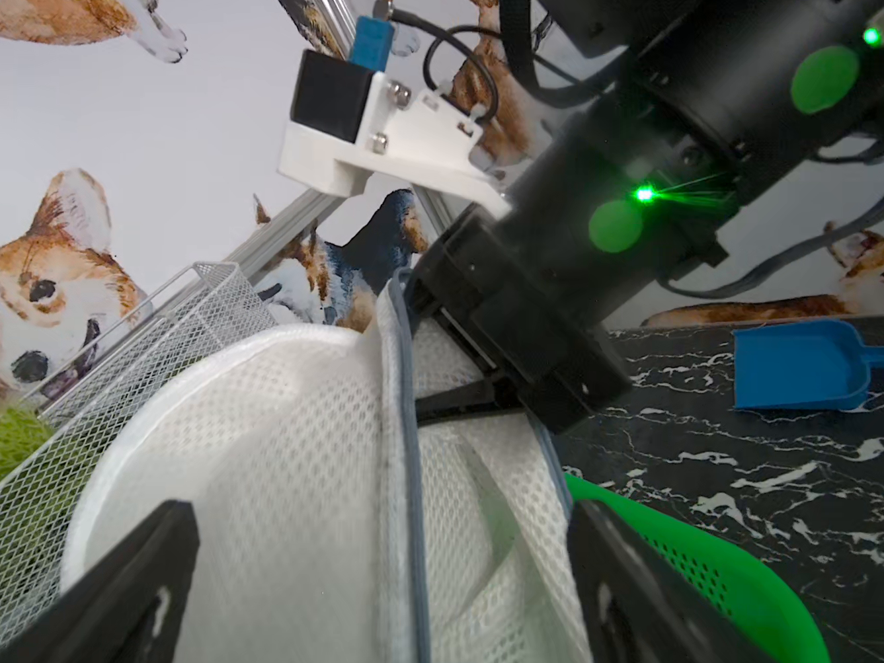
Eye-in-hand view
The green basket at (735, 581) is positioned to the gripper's right.
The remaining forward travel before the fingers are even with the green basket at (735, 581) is 13.6 centimetres.
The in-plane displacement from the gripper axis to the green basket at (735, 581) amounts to 26.4 centimetres right and 25.5 centimetres down.
